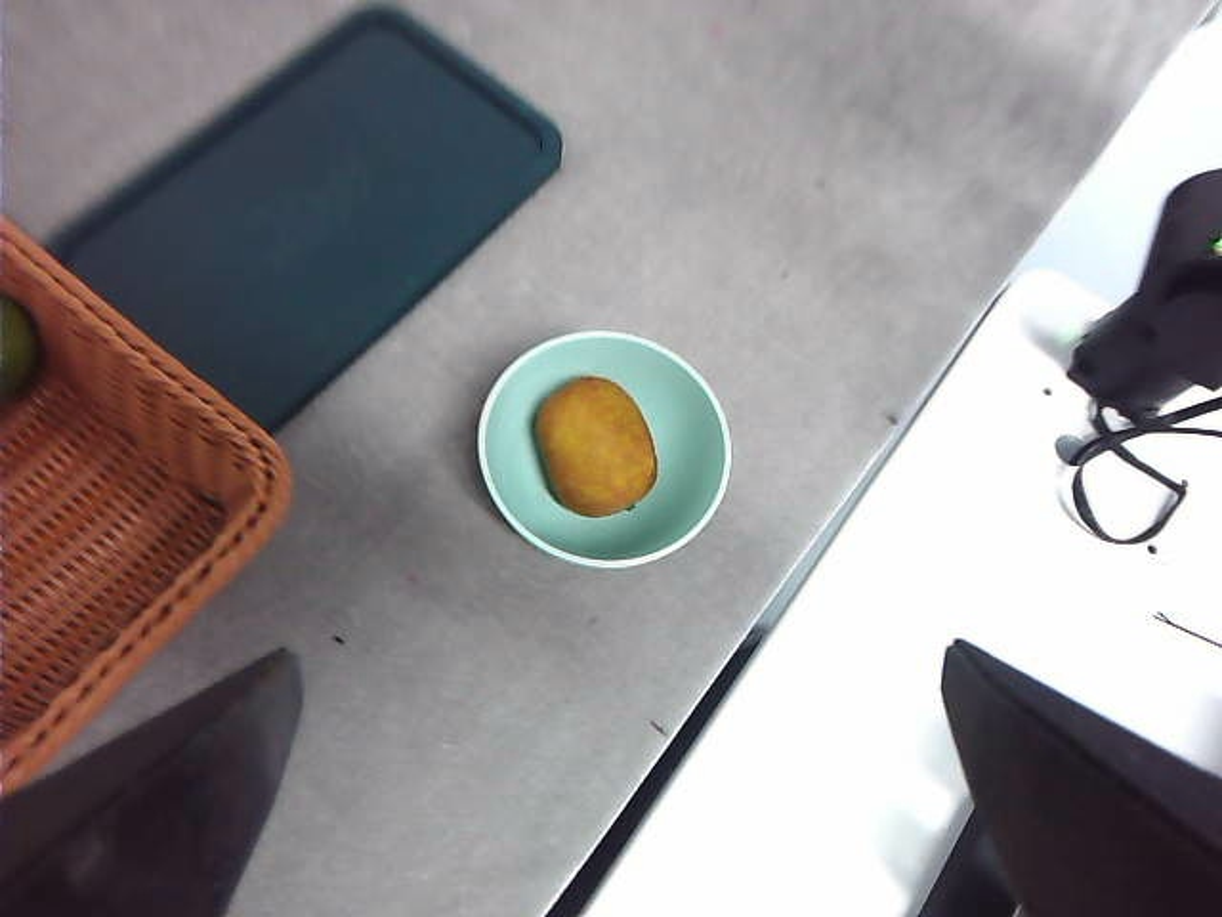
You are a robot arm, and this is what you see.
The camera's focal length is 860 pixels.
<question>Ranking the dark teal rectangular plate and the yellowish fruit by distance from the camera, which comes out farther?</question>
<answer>The dark teal rectangular plate is deeper.</answer>
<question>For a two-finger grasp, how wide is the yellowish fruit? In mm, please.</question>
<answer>It measures about 58 millimeters.</answer>
